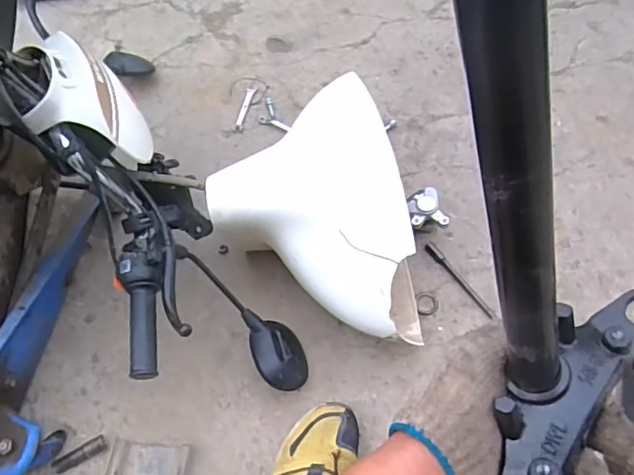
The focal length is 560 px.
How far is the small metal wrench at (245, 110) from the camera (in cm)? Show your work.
Edge pixels: (253, 86), (235, 131)
Actual size across the line of sight ≈ 9.5 cm
Size in the image = √((253 − 235)² + (131 − 86)²) = 48 px
Distance = focal length × actual size ÷ size in the image = 560 × 9.5 ÷ 48 = 110.8 cm
